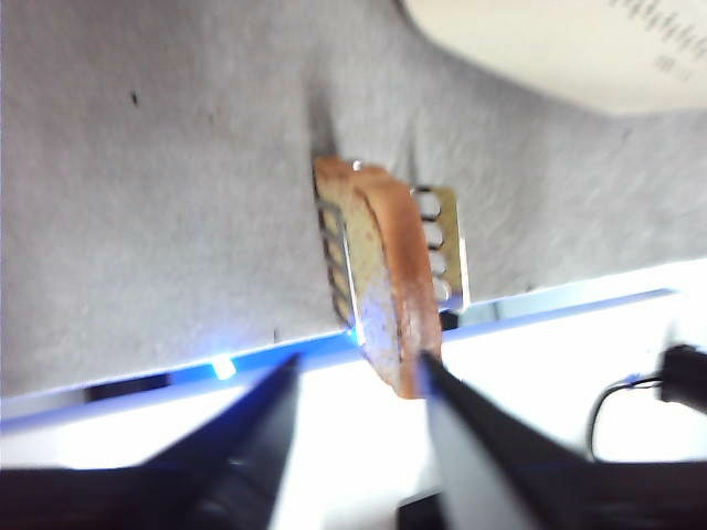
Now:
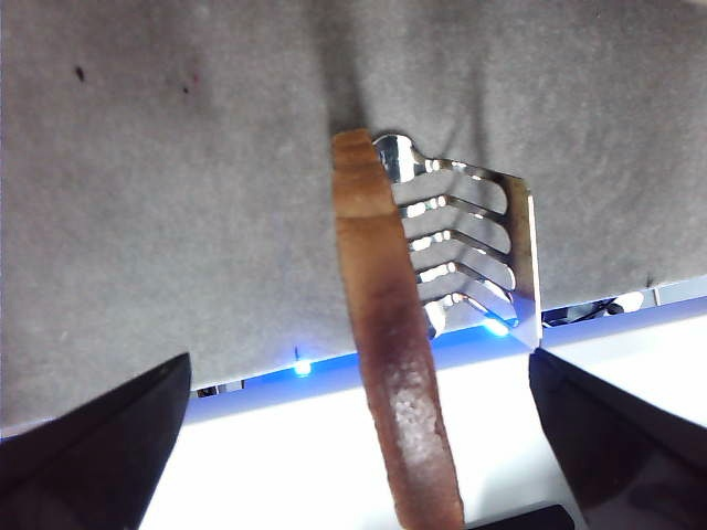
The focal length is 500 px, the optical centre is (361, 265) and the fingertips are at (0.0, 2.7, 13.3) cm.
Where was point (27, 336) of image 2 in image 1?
[53, 308]
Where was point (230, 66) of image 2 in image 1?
[245, 105]
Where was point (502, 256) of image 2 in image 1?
[435, 248]
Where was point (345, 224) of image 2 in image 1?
[367, 185]
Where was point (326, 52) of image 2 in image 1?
[312, 101]
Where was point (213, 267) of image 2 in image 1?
[217, 256]
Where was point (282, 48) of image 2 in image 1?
[282, 95]
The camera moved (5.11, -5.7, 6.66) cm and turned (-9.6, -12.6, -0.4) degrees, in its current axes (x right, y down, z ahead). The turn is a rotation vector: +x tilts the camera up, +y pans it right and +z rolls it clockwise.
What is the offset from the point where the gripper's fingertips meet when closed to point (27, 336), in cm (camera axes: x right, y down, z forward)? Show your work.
In image 1: (53, 308)
Lens distortion: small
Corrected for the turn = (53, 308) rotated by (9.6, 12.6, 0.4) degrees = (189, 222)
Disparity in x = 189 − 27 = 162 px
Pixels from centre = 189 − 361 = -172 px
Depth = (focal length × move right − pixels from centre × move ahead) / disparity = (500 × 5.11 − (-172) × 6.66) / 162 = (2555 − (-1145.52)) / 162 = 3700.52 / 162 = 22.8 cm
Right of the camera = (x − centre x) × depth / focal length = (27 − 361) × 22.8 / 500 = -15.2 cm
Down from the camera = (y − centre y) × depth / focal length = (336 − 265) × 22.8 / 500 = 3.2 cm
From the fingertips = (right, down, depth) − fingertips = (-15.2, 3.2, 22.8) − (0.0, 2.7, 13.3) = (-15.2, 0.5, 9.5) cm
If I closed now, would that point be between the fingertips? no
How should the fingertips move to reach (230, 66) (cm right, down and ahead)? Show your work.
In image 1: (245, 105)
Lens distortion: small
Corrected for the turn = (245, 105) rotated by (9.6, 12.6, 0.4) degrees = (355, 12)
Disparity in x = 355 − 230 = 125 px
Pixels from centre = 355 − 361 = -6 px
Depth = (focal length × move right − pixels from centre × move ahead) / disparity = (500 × 5.11 − (-6) × 6.66) / 125 = (2555 − (-39.96)) / 125 = 2594.96 / 125 = 20.8 cm
Right of the camera = (x − centre x) × depth / focal length = (230 − 361) × 20.8 / 500 = -5.4 cm
Down from the camera = (y − centre y) × depth / focal length = (66 − 265) × 20.8 / 500 = -8.3 cm
From the fingertips = (right, down, depth) − fingertips = (-5.4, -8.3, 20.8) − (0.0, 2.7, 13.3) = (-5.4, -11.0, 7.5) cm
If I closed now, would that point be between the fingertips? no
